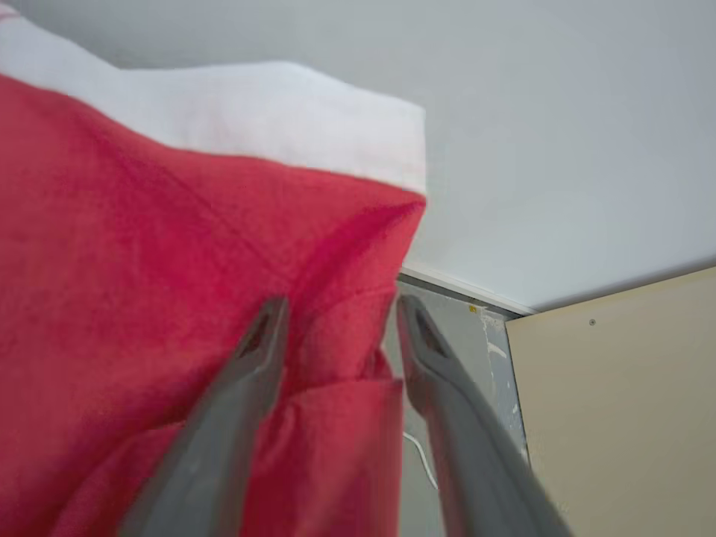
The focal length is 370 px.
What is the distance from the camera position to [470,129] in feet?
1.220

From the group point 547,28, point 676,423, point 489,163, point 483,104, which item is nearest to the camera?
point 547,28

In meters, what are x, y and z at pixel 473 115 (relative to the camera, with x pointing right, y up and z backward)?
(0.108, 0.144, -0.357)

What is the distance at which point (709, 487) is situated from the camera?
0.451 metres

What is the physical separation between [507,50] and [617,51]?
8.7 cm

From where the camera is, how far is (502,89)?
0.331 metres

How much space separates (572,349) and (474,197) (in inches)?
15.46

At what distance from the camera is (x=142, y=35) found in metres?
0.293

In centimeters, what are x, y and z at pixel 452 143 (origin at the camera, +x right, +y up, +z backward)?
(9.7, 12.9, -38.9)

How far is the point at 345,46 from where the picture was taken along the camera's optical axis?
1.016ft

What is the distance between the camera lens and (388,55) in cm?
31.3

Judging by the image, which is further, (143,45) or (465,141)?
(465,141)

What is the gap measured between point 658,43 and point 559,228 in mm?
269

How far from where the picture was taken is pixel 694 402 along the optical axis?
19.64 inches

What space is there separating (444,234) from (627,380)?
1.249ft

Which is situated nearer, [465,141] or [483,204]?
[465,141]

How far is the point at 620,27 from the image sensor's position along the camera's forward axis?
0.278 meters
